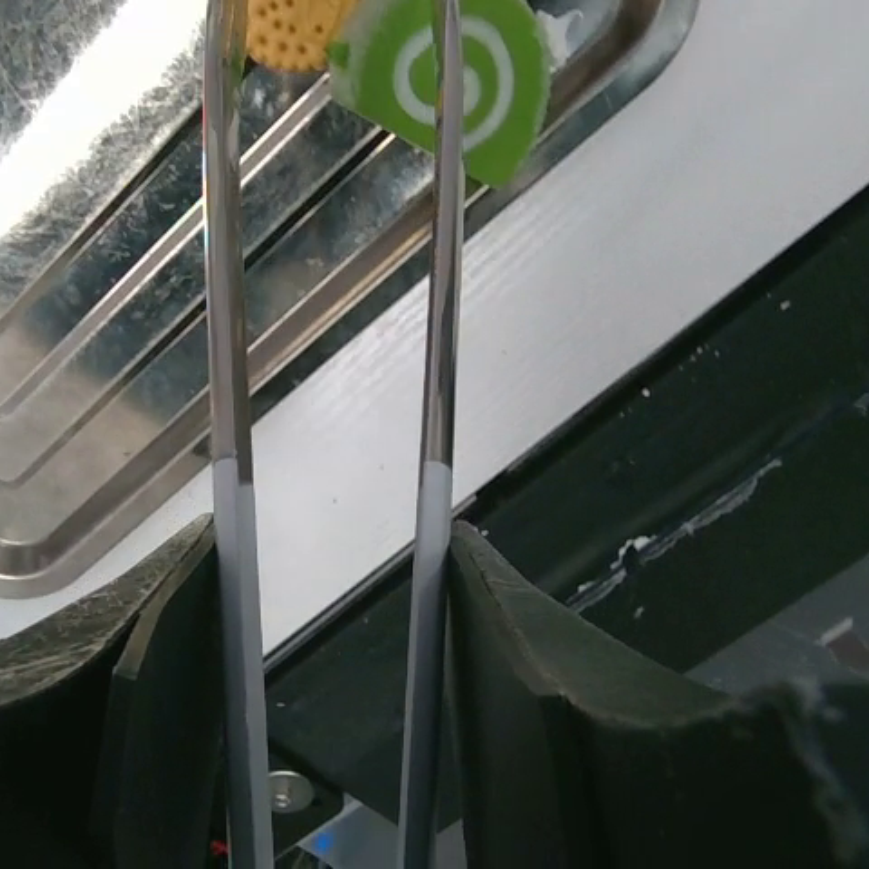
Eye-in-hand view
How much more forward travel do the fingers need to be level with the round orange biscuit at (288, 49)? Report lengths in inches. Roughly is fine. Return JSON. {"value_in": 6}
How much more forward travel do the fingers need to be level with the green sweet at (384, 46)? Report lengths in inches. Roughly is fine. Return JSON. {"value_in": 5}
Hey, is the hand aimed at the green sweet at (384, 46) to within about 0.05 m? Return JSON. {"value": true}
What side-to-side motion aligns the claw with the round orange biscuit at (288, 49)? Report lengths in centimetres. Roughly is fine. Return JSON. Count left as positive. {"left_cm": 2}
